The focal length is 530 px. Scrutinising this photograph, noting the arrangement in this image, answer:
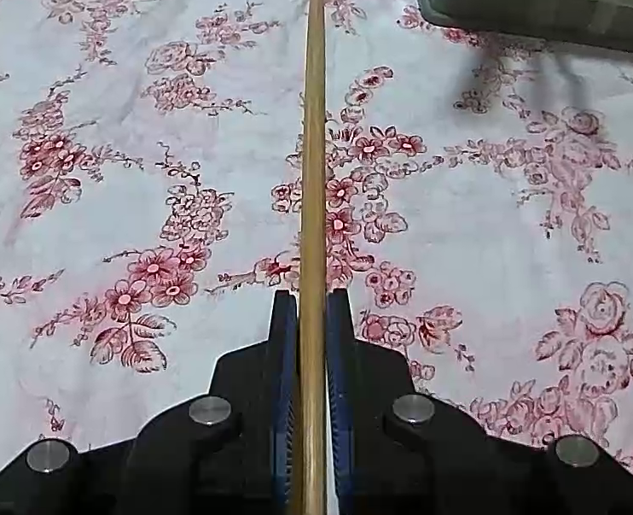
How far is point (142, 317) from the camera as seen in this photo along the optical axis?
13.3 centimetres

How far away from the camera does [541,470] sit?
2.76 inches

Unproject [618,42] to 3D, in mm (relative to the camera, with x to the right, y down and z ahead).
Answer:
(148, -99, 210)

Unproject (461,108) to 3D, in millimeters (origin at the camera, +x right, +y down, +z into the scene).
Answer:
(53, -53, 180)

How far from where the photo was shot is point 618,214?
158 millimetres

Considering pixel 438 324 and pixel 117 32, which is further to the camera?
pixel 117 32

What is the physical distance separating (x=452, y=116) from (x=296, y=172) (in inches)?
2.43

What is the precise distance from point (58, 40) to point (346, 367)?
0.184m

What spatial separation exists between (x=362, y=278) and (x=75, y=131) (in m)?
0.108

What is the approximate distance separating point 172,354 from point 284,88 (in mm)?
102

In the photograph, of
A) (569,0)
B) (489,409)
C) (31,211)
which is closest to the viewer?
(489,409)

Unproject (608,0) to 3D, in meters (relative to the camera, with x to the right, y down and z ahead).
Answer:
(0.134, -0.111, 0.190)

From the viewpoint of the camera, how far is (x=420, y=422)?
78 mm

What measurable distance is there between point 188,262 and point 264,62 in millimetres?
87

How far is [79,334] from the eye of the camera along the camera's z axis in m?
0.129

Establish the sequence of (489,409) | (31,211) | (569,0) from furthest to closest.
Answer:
(569,0), (31,211), (489,409)

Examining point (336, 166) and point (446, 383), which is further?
point (336, 166)

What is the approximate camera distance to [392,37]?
0.200m

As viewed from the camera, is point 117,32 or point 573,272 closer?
point 573,272

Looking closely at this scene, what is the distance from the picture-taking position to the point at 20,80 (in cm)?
17.6

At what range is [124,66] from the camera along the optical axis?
0.598 ft

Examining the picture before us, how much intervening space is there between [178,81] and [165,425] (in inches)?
5.46

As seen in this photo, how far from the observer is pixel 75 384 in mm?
122
